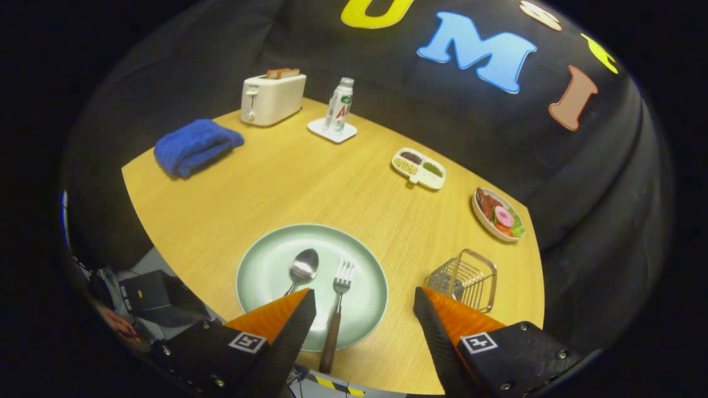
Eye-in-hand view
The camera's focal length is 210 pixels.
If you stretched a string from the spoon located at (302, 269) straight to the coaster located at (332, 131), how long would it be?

About 46.0 cm apart.

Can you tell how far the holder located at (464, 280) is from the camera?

Depth: 31.1 cm.

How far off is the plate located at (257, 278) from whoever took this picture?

The camera is 22.9 cm from the plate located at (257, 278).

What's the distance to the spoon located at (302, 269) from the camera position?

I'd estimate 25.9 cm.

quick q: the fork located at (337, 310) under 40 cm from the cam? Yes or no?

Yes

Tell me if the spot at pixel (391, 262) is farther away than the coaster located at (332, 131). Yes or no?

No

